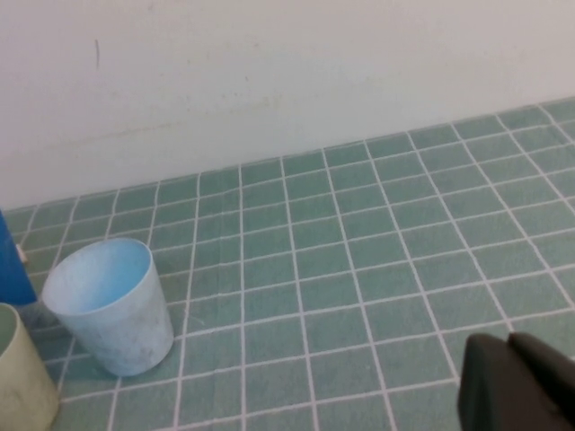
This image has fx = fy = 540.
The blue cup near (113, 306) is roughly 68 mm across.
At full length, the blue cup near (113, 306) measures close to 100 mm.
